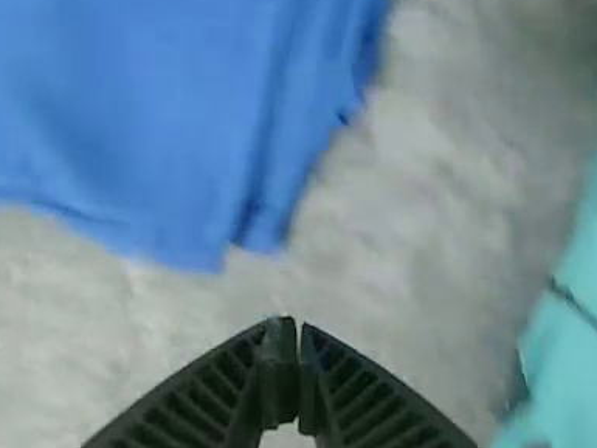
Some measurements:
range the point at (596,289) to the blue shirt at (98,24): 16.9 cm
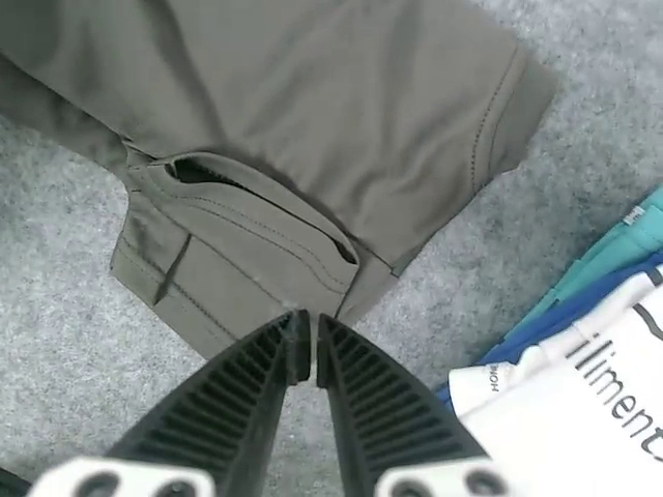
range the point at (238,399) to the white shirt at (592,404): 17.7 cm
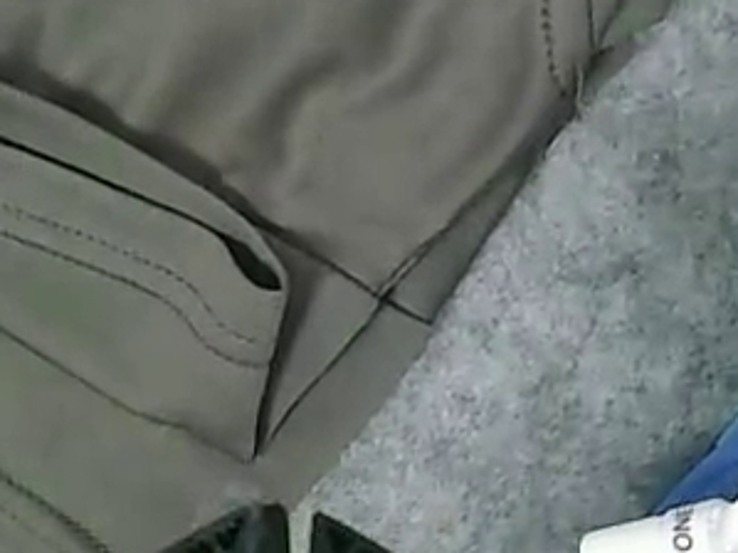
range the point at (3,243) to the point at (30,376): 2.9 cm
